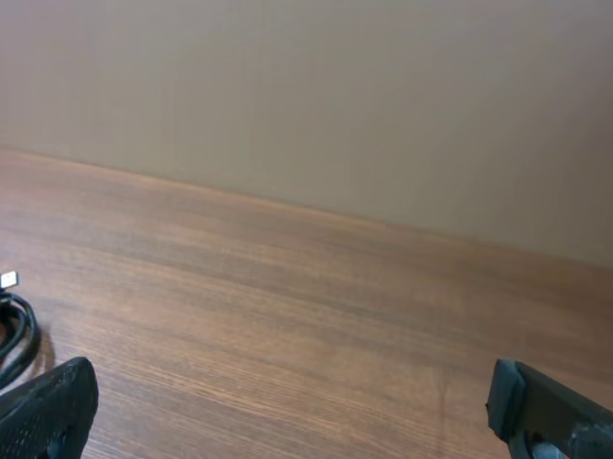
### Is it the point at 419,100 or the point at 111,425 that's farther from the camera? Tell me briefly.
The point at 419,100 is the more distant one.

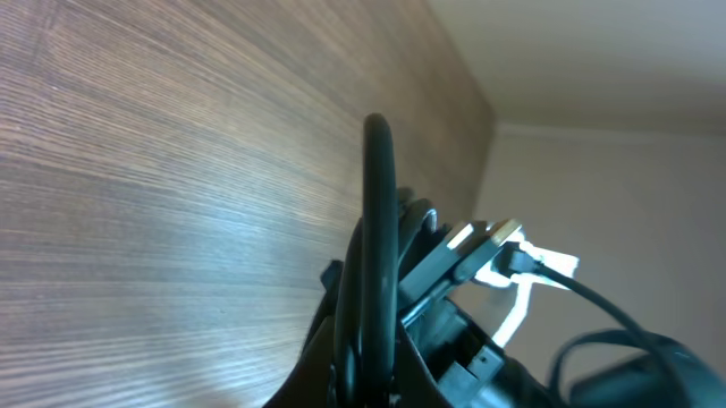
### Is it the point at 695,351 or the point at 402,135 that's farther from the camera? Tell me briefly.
The point at 695,351 is the more distant one.

